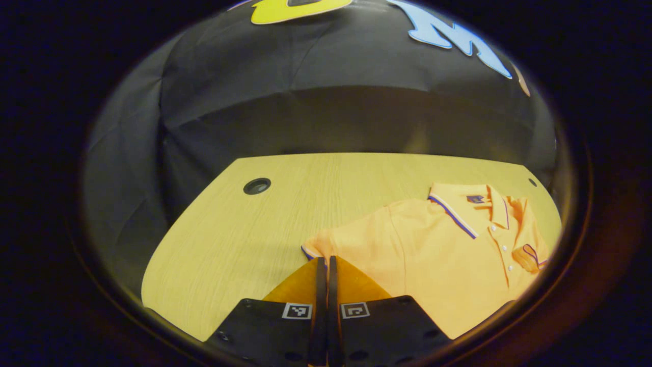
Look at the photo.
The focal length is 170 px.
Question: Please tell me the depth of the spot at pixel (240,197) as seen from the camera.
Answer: 266 mm

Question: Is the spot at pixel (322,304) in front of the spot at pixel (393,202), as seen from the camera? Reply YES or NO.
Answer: YES

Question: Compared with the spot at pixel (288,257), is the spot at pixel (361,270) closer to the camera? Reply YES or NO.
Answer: YES

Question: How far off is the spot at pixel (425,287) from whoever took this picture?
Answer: 113 mm

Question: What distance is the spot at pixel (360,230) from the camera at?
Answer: 186 mm

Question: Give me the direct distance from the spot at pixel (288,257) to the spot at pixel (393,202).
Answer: 172 mm

